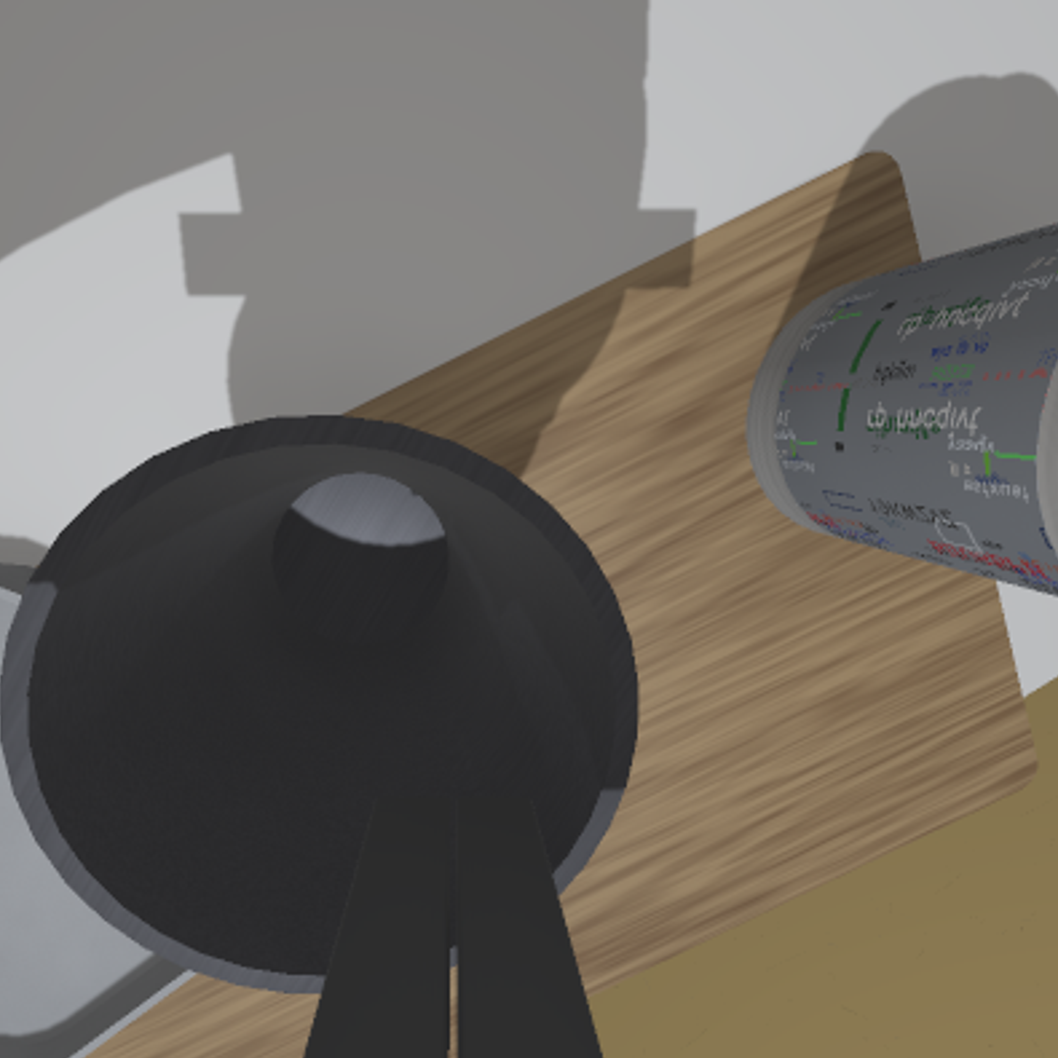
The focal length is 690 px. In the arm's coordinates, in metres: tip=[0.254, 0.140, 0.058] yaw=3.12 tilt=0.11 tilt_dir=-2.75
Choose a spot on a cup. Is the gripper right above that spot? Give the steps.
Cup: pixel (304, 681)
Spot straight below the gripper: (414, 614)
Offset right in the picture ≈ -0.027 m
Offset up in the picture ≈ -0.008 m
Picture right, in the arm's axes = (cos(yaw), sin(yaw)) = (cos(3.12), sin(3.12)) = (-1.000, 0.022)
Picture up, in the arm's axes = (-sin(yaw), cos(yaw)) = (-0.022, -1.000)
Move = offset right × picture right + offset up × picture up = -0.027 × (-1.000, 0.022) + (-0.008) × (-0.022, -1.000) = (0.027, 0.007) m
New position = tip + move = (0.254, 0.140) + (0.027, 0.007) = (0.281, 0.147) m
Distance to move = √(0.027² + 0.007²) = 0.028 m
Lined up (within 0.02 m)? 0.028 ≥ 0.02, so no
